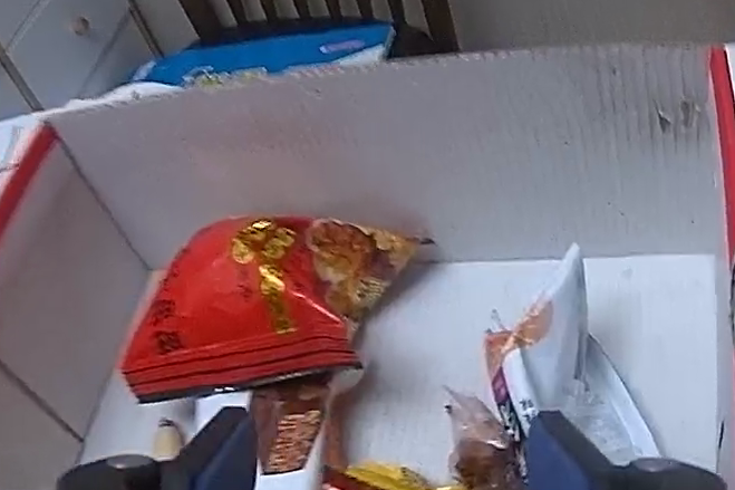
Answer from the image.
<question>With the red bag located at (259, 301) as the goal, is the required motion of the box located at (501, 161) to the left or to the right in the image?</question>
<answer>left</answer>
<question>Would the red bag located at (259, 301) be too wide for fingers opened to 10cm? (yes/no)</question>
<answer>no</answer>
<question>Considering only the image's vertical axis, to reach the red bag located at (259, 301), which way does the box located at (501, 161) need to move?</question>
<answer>down</answer>
